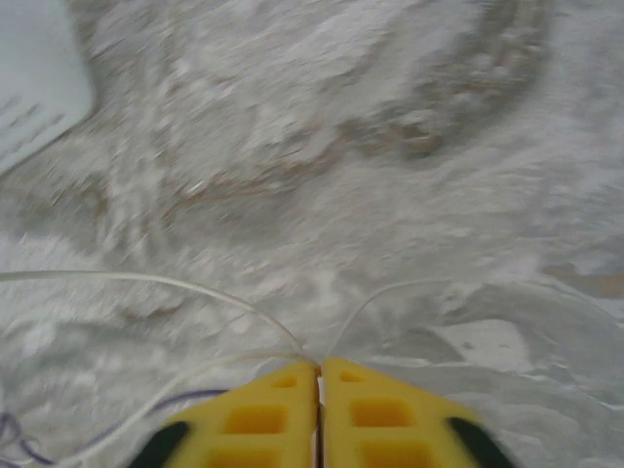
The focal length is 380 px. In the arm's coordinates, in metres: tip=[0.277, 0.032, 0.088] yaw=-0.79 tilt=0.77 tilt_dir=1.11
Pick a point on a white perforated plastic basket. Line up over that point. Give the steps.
White perforated plastic basket: at (46, 87)
Where the gripper would land: (369, 362)
Error right in the image ~ -0.154 m
Error up in the image ~ 0.139 m
Image right, in the arm's axes = (cos(yaw), sin(yaw)) = (cos(-0.79), sin(-0.79)) = (0.704, -0.710)
Image up, in the arm's axes = (-sin(yaw), cos(yaw)) = (0.710, 0.704)
Move = error right * image right + error up * image up = -0.154 * (0.704, -0.710) + 0.139 * (0.710, 0.704) = (-0.010, 0.207) m
Goal = tip + move = (0.277, 0.032) + (-0.010, 0.207) = (0.267, 0.239) m
Distance to move = sqrt((-0.010)**2 + 0.207**2) = 0.207 m
Already lined up (within 0.02 m)? 0.207 >= 0.02, so no
